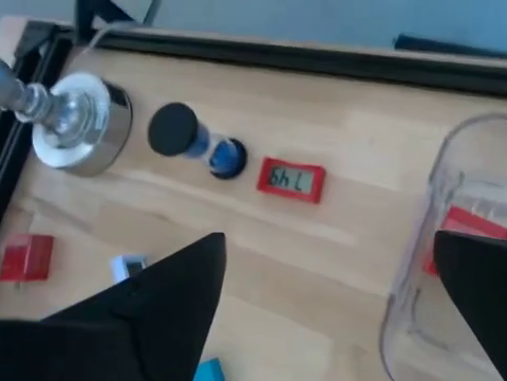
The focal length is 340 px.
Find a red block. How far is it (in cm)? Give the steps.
Pixel: (26, 253)
Edge pixels: (24, 280), (28, 235)
Apparent span = sqrt((28 - 24)^2 + (280 - 235)^2) = 45 px
Physical span: about 5.3 cm
Distance = focal length * physical span / apparent span = 340 * 5.3 / 45 = 40.0 cm
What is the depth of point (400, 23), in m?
1.27
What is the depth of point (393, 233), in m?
0.30
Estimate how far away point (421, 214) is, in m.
0.30
